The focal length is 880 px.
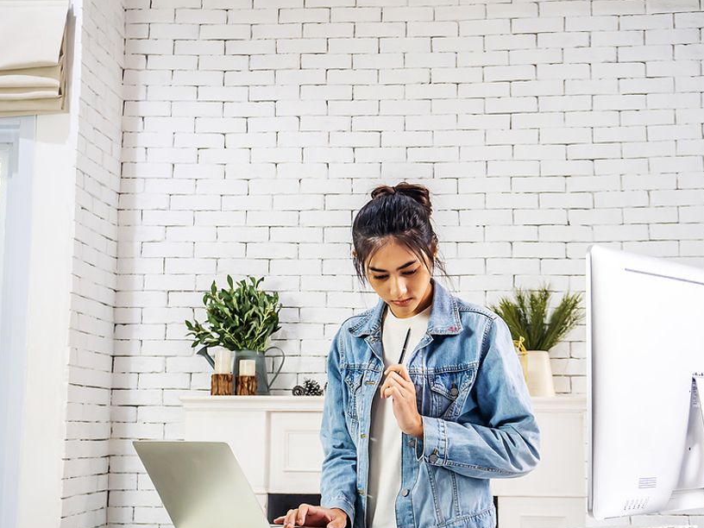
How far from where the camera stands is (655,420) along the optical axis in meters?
1.44

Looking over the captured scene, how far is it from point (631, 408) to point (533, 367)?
2090mm

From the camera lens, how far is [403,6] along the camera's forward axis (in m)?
3.97

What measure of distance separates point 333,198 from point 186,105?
79cm

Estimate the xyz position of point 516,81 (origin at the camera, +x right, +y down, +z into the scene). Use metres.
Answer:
(0.73, -0.81, 3.88)

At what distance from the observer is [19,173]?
353cm

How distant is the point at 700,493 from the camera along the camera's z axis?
5.23ft

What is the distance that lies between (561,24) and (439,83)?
60cm

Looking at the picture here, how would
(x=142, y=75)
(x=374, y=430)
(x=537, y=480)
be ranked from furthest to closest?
1. (x=142, y=75)
2. (x=537, y=480)
3. (x=374, y=430)

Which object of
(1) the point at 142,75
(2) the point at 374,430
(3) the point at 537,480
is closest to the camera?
(2) the point at 374,430

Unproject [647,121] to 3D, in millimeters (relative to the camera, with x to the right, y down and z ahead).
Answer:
(1282, -620, 3801)

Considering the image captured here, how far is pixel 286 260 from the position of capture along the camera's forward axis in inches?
152

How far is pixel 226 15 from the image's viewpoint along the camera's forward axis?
403 centimetres

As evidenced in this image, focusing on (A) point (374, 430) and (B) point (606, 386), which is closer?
(B) point (606, 386)

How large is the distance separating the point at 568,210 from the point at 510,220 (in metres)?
0.25

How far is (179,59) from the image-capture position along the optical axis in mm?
4016

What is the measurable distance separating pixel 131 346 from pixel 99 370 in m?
0.21

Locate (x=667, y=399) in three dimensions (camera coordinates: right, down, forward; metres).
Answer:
(0.53, 0.23, 1.46)

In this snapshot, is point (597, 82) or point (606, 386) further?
point (597, 82)

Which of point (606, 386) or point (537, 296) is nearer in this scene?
point (606, 386)

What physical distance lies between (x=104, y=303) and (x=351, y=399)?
6.59 feet

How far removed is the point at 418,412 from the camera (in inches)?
77.0

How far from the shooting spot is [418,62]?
12.9 feet
